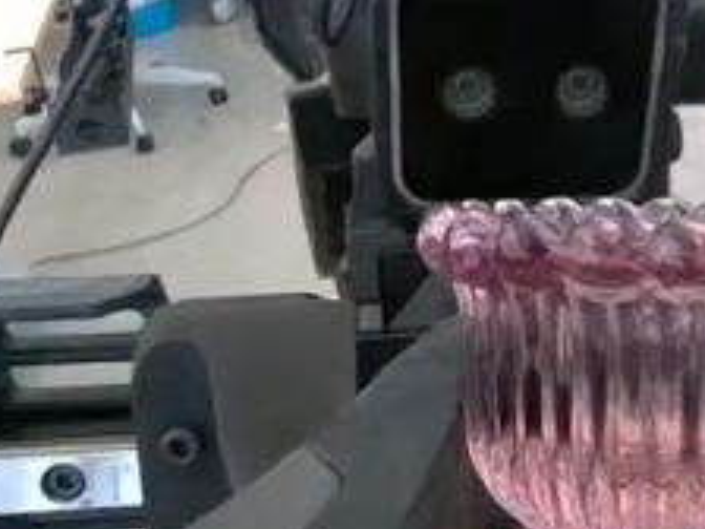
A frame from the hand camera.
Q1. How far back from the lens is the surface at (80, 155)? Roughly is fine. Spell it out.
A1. three hundred forty-five centimetres

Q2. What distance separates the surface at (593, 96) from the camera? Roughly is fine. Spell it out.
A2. fifteen centimetres

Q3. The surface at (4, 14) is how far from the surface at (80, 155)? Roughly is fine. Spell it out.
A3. one hundred thirty-six centimetres

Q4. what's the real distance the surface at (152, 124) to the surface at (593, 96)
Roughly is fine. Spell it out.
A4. three hundred fifty-seven centimetres

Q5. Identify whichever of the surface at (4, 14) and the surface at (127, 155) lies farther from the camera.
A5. the surface at (127, 155)

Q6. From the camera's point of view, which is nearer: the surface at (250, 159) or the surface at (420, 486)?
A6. the surface at (420, 486)

